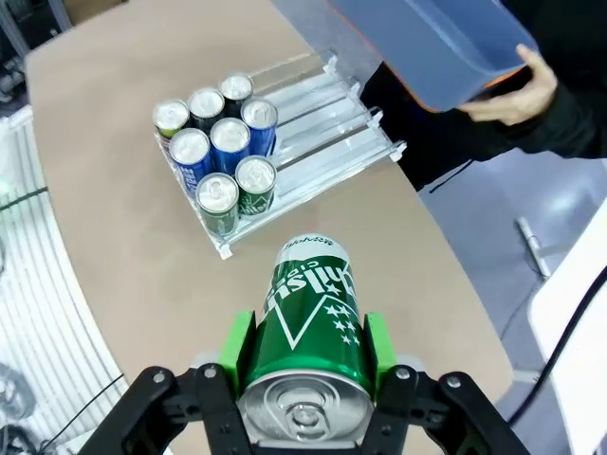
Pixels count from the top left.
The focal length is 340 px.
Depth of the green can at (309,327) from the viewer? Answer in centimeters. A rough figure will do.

Estimated at 12 cm.

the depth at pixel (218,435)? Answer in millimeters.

It's 77 mm away.

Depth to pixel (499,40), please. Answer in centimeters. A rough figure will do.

Somewhere near 37 cm.

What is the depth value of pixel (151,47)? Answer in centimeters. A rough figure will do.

The camera is 60 cm from pixel (151,47).

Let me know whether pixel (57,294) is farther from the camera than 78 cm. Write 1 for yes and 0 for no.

0

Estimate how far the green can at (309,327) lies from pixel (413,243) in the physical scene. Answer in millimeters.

They're about 510 mm apart.

